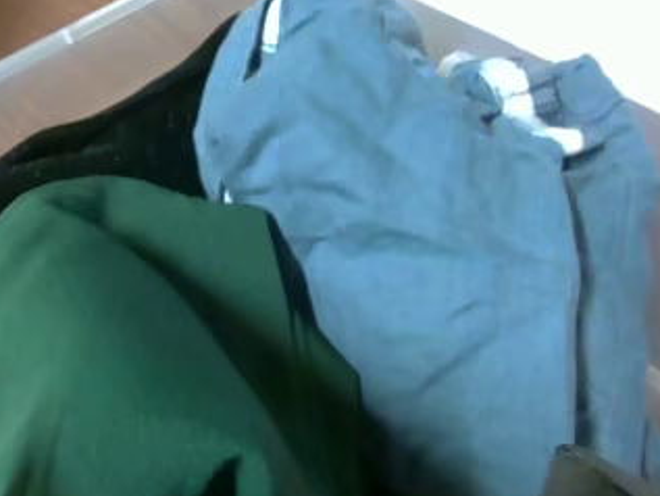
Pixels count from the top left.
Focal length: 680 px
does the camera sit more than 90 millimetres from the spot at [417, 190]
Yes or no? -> yes
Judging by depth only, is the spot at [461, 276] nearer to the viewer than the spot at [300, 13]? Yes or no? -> yes
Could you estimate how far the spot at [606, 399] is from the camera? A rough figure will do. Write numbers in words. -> two hundred seventeen millimetres
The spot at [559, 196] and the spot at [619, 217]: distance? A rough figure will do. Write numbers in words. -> thirty millimetres
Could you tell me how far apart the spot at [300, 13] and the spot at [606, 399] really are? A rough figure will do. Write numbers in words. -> one hundred sixty-seven millimetres
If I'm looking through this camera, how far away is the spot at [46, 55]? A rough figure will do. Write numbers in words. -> two hundred sixty millimetres
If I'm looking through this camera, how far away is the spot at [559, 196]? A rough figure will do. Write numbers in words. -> two hundred twenty-two millimetres
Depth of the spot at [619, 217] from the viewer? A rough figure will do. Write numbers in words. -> two hundred thirty-nine millimetres
